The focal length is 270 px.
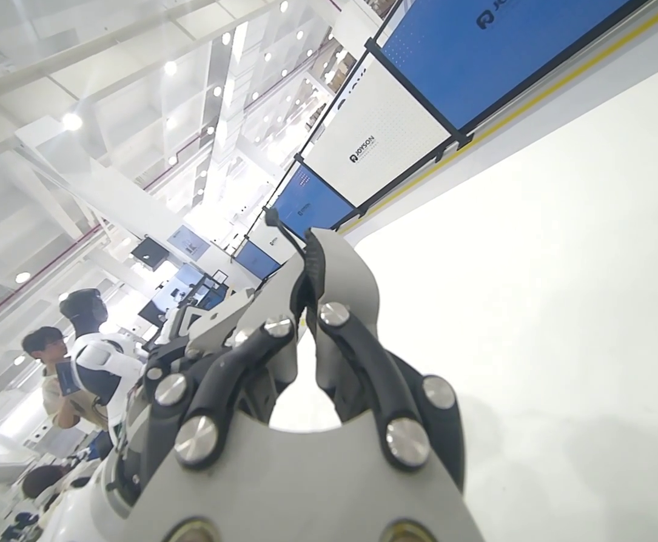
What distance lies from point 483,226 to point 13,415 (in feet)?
19.734

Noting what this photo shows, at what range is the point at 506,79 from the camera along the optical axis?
59.89 inches

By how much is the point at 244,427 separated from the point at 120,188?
14.238ft

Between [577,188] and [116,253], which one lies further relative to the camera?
[116,253]

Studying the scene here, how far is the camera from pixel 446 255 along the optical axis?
0.404m

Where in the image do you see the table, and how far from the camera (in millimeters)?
(556, 250), 267 millimeters

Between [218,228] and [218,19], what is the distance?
131.04 inches

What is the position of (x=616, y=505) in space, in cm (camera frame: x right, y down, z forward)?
(15.0, 12.2, 15.1)

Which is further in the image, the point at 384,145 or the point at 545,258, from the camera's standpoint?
the point at 384,145

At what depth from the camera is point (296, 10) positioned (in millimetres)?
4639

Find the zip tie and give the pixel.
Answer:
[284,228]

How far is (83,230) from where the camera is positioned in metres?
4.088

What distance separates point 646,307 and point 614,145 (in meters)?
0.203

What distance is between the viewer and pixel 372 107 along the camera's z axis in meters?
1.960

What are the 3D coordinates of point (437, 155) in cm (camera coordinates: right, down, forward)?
(85.0, -91.5, 204.4)

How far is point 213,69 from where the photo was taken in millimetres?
4088

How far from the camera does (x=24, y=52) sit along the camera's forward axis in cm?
230.3

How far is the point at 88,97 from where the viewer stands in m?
2.660

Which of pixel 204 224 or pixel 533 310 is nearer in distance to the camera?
pixel 533 310
